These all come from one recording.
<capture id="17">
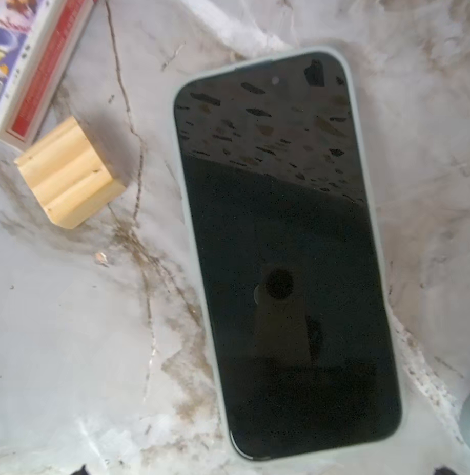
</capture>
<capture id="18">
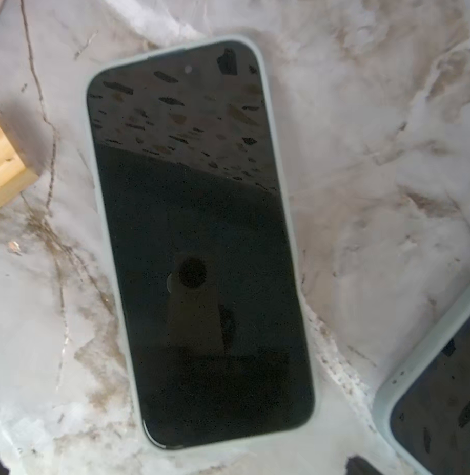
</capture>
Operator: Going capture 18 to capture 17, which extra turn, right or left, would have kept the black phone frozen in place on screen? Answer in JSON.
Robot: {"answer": "right"}
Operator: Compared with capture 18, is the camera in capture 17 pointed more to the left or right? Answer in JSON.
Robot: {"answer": "left"}
